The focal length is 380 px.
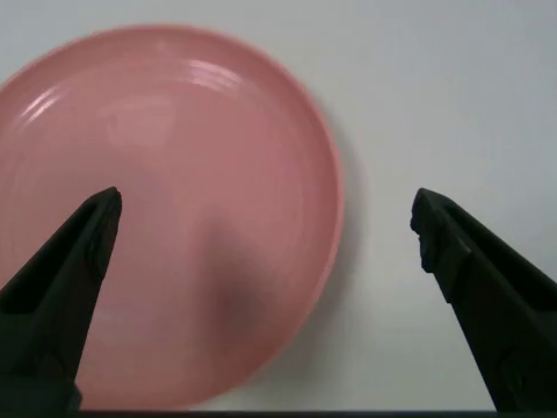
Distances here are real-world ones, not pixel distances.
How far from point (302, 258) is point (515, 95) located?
13.2 centimetres

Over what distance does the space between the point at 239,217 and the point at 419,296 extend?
7.9 centimetres

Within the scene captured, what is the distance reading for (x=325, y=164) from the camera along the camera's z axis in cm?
15.8

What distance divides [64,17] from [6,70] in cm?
4.4

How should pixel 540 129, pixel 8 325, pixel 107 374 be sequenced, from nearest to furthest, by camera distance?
pixel 8 325 < pixel 107 374 < pixel 540 129

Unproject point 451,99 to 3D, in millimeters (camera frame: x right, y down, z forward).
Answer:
(82, -52, 189)

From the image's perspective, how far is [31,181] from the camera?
167mm

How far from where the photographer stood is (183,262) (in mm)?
161

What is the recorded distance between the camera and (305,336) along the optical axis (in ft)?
0.496

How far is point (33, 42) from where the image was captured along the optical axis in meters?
0.199

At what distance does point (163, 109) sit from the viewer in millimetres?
178

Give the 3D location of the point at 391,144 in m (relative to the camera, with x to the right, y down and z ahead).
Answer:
(0.051, -0.029, 0.180)

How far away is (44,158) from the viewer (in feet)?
0.556

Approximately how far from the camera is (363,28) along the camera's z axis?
0.203 m

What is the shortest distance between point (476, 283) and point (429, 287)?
0.065 meters

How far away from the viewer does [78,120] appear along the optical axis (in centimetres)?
17.4

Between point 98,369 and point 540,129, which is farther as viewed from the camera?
point 540,129

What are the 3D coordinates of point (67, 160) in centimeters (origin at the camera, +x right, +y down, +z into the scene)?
(-10.0, -2.3, 17.2)

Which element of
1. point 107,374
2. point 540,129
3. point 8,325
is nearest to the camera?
point 8,325

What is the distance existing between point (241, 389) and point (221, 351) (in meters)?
0.016

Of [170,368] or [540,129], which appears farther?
[540,129]

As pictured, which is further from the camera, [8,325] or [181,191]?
[181,191]

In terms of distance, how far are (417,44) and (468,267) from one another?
0.466 ft
